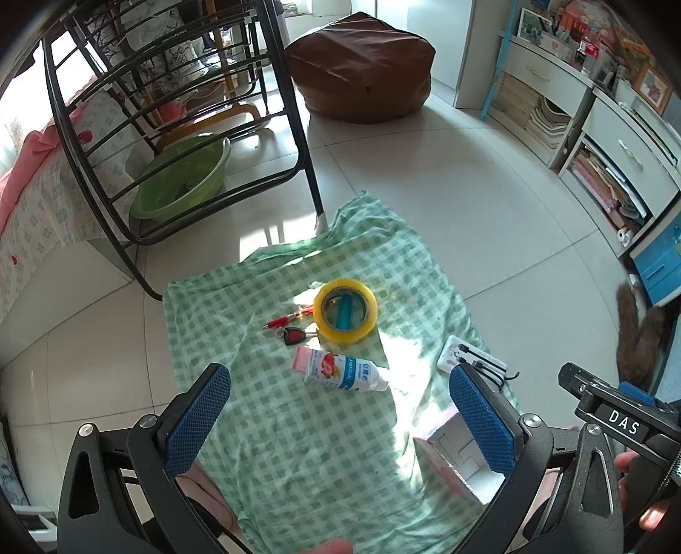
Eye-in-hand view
**Would the robot find the yellow tape roll seen at 353,335 narrow enough for its fingers, which open to 160 mm? Return a boolean.**
True

**From what you can see on screen, is the green checked cloth seen at 310,464 up or down from the yellow tape roll seen at 353,335?**
down

